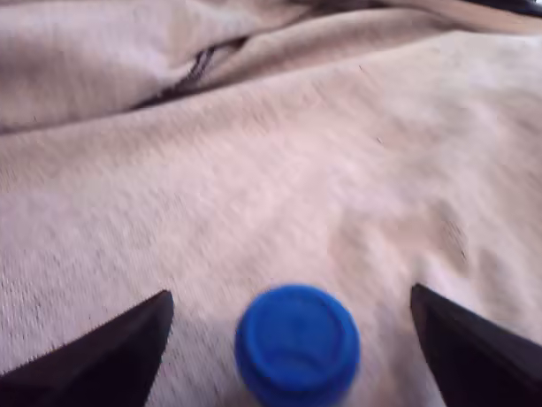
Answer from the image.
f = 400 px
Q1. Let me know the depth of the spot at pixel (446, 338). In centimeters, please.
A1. 10.7 centimeters

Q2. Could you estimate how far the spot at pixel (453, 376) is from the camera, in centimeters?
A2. 10.5 centimeters

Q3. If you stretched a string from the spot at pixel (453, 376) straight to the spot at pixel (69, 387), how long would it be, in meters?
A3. 0.092 meters

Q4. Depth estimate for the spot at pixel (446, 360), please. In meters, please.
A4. 0.108 meters

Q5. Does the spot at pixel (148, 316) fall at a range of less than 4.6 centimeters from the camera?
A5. no

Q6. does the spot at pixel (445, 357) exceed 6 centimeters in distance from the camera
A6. yes

